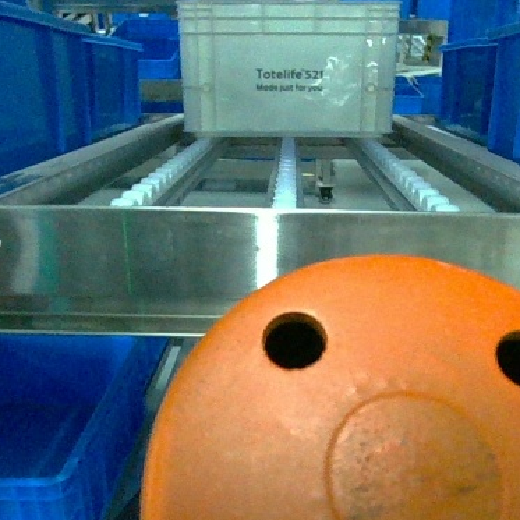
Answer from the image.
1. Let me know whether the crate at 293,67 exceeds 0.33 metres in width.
No.
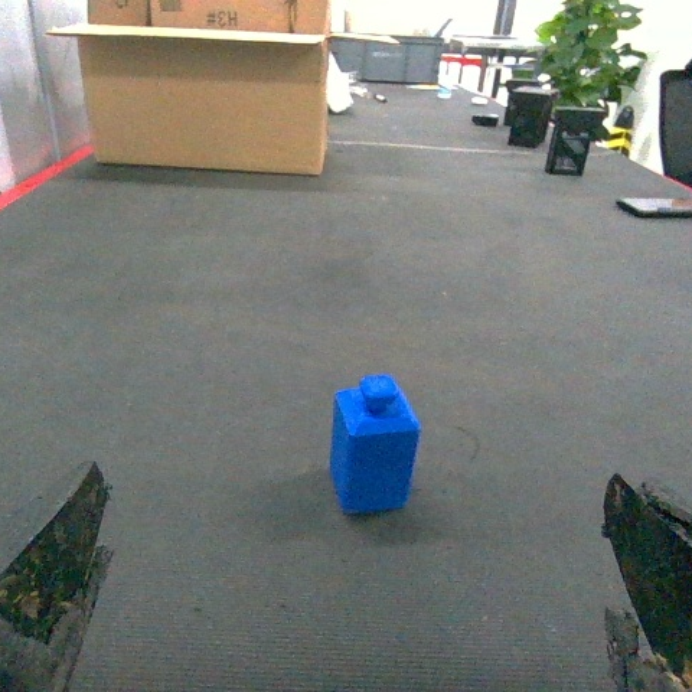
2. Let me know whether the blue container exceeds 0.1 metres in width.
No.
